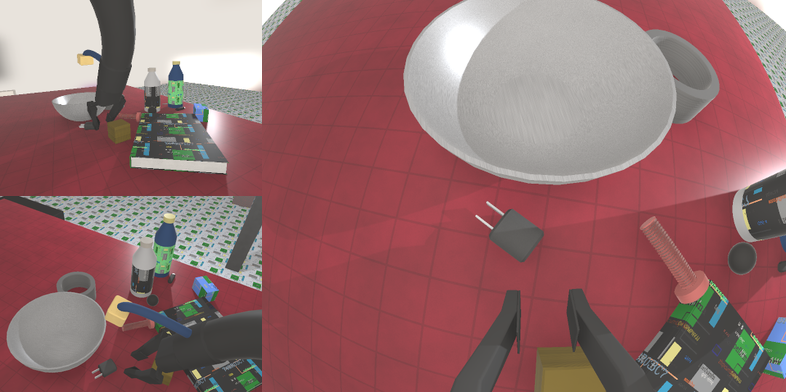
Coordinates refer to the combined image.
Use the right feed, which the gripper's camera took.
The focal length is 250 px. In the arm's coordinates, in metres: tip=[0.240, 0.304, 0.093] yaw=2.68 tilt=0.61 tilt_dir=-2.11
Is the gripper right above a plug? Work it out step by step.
Plug: pixel (514, 233)
Spot straight below the gripper: (540, 297)
Error right in the image: about -0.019 m
Error up in the image: about 0.047 m
Image right, in the arm's axes = (cos(yaw), sin(yaw)) = (cos(2.68), sin(2.68)) = (-0.895, 0.445)
Image up, in the arm's axes = (-sin(yaw), cos(yaw)) = (-0.445, -0.895)
Move = error right * image right + error up * image up = -0.019 * (-0.895, 0.445) + 0.047 * (-0.445, -0.895) = (-0.004, -0.051) m
Target = tip + move = (0.240, 0.304) + (-0.004, -0.051) = (0.236, 0.253) m
Length of the move = sqrt((-0.004)^2 + (-0.051)^2) = 0.051 m
Lined up (within 0.02 m)? 0.051 >= 0.02, so no
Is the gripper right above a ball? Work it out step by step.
Ball: pixel (741, 257)
Spot straight below the gripper: (540, 297)
Error right in the image: about 0.186 m
Error up in the image: about 0.014 m
Image right, in the arm's axes = (cos(yaw), sin(yaw)) = (cos(2.68), sin(2.68)) = (-0.895, 0.445)
Image up, in the arm's axes = (-sin(yaw), cos(yaw)) = (-0.445, -0.895)
Move = error right * image right + error up * image up = 0.186 * (-0.895, 0.445) + 0.014 * (-0.445, -0.895) = (-0.173, 0.070) m
Target = tip + move = (0.240, 0.304) + (-0.173, 0.070) = (0.067, 0.374) m
Length of the move = sqrt((-0.173)^2 + 0.070^2) = 0.187 m
Lined up (within 0.02 m)? 0.187 >= 0.02, so no
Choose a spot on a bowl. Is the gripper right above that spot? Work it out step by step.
Bowl: pixel (541, 88)
Spot straight below the gripper: (540, 297)
Error right in the image: about 0.004 m
Error up in the image: about 0.182 m
Image right, in the arm's axes = (cos(yaw), sin(yaw)) = (cos(2.68), sin(2.68)) = (-0.895, 0.445)
Image up, in the arm's axes = (-sin(yaw), cos(yaw)) = (-0.445, -0.895)
Move = error right * image right + error up * image up = 0.004 * (-0.895, 0.445) + 0.182 * (-0.445, -0.895) = (-0.085, -0.161) m
Target = tip + move = (0.240, 0.304) + (-0.085, -0.161) = (0.155, 0.143) m
Length of the move = sqrt((-0.085)^2 + (-0.161)^2) = 0.182 m
Lined up (within 0.02 m)? 0.182 >= 0.02, so no
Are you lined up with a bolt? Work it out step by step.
Bolt: pixel (676, 263)
Spot straight below the gripper: (540, 297)
Error right in the image: about 0.106 m
Error up in the image: about 0.019 m
Image right, in the arm's axes = (cos(yaw), sin(yaw)) = (cos(2.68), sin(2.68)) = (-0.895, 0.445)
Image up, in the arm's axes = (-sin(yaw), cos(yaw)) = (-0.445, -0.895)
Move = error right * image right + error up * image up = 0.106 * (-0.895, 0.445) + 0.019 * (-0.445, -0.895) = (-0.103, 0.030) m
Target = tip + move = (0.240, 0.304) + (-0.103, 0.030) = (0.137, 0.334) m
Length of the move = sqrt((-0.103)^2 + 0.030^2) = 0.107 m
Lined up (within 0.02 m)? 0.107 >= 0.02, so no
